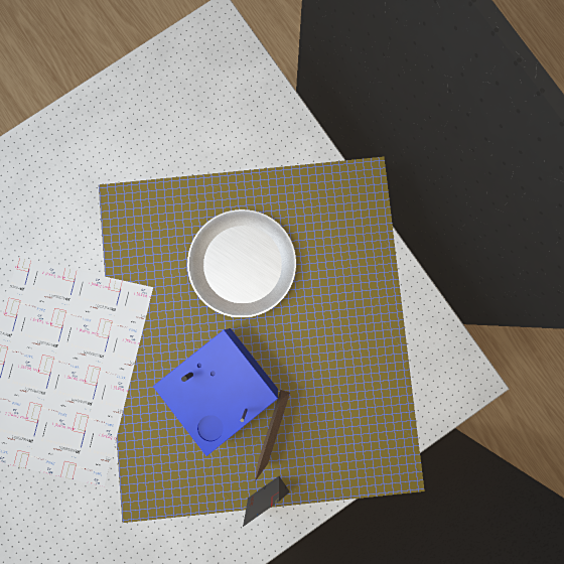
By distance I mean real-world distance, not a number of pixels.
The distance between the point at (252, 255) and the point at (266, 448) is 10.8 in.
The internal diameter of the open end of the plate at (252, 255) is 6.1 in.
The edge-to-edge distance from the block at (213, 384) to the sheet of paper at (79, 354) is 2.1 in.
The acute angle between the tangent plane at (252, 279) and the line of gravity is 90°.
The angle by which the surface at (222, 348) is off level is 0°.
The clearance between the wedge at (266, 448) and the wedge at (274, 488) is 0.9 in.
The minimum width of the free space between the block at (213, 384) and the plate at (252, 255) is 0.7 in.
